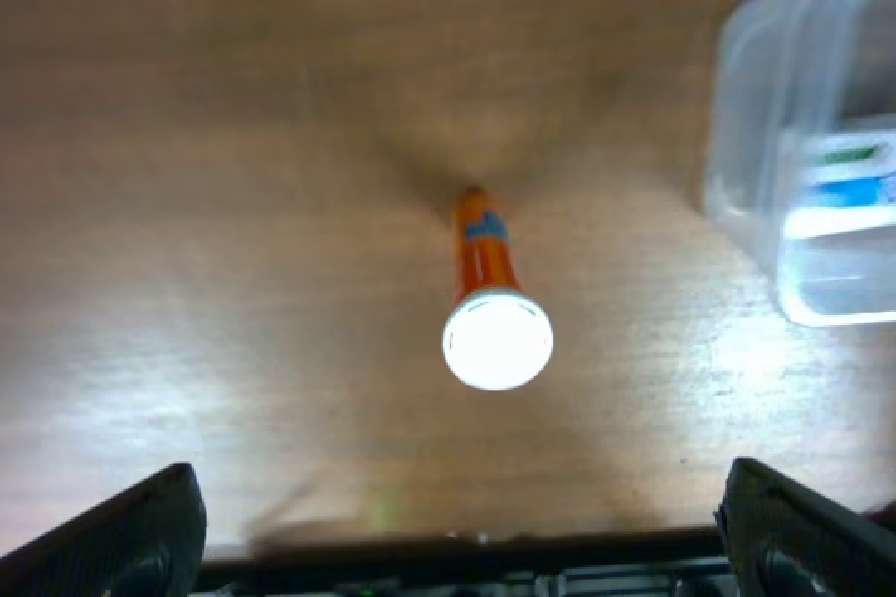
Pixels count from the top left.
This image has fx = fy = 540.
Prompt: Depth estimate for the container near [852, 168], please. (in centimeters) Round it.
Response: About 25 centimeters.

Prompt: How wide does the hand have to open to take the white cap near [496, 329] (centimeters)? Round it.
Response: About 3 centimeters.

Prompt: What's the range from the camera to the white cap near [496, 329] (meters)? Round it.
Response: About 0.17 meters.

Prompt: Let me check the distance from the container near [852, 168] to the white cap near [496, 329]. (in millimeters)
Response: About 206 millimeters.

